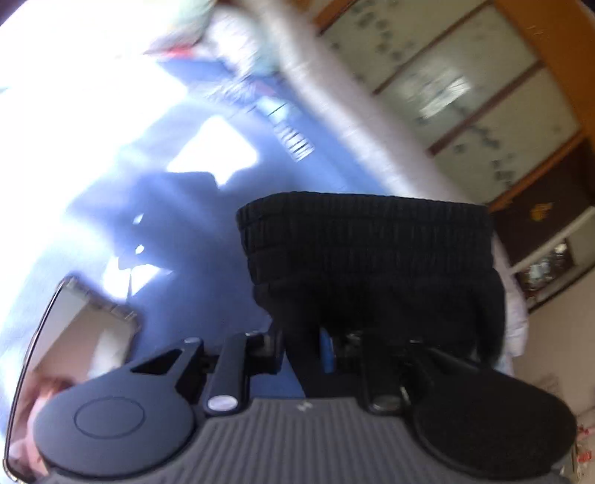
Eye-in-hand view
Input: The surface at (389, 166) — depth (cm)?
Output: 79.0 cm
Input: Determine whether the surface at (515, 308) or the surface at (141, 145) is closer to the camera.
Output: the surface at (141, 145)
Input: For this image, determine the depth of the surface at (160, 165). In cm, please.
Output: 29.4 cm
